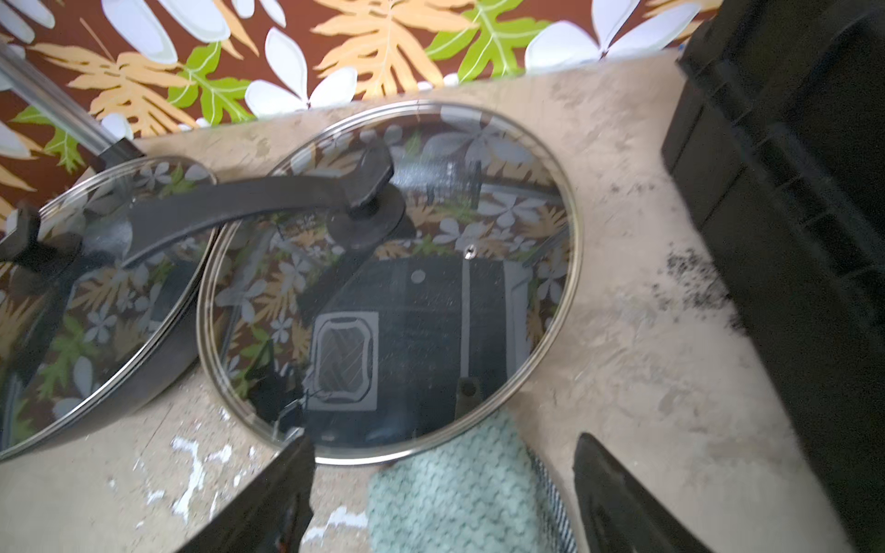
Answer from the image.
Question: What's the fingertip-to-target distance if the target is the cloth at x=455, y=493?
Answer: About 142 mm.

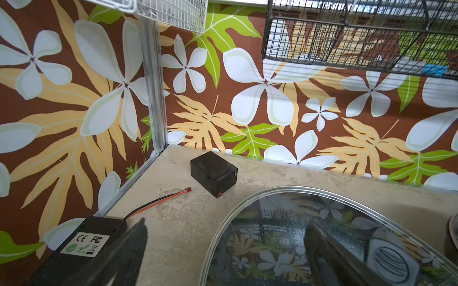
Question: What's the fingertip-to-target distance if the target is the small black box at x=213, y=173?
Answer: About 271 mm.

